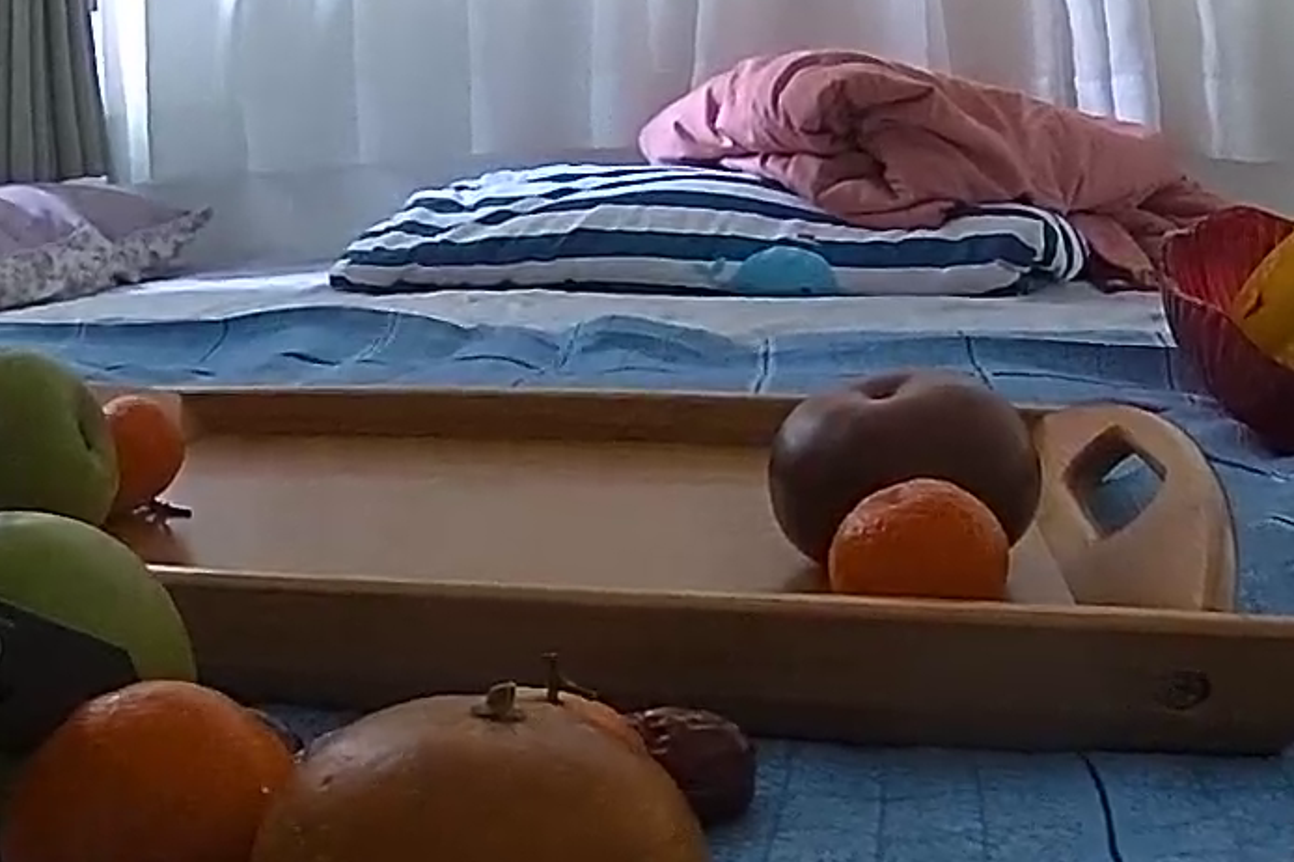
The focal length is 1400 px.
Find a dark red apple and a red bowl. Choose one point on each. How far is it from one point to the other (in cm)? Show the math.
Dark red apple: pixel (908, 420), depth: about 31.0 cm
Red bowl: pixel (1293, 413), depth: about 52.1 cm
Gap in the image plane: about 23.5 cm
Depth gap = 52.1 - 31.0 = 21.1 cm
Distance = sqrt(gap in the image plane^2 + depth gap^2) = sqrt(23.5^2 + 21.1^2) = 31.6 cm
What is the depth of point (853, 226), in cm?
123.2
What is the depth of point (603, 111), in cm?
179.9
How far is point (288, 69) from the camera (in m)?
1.881
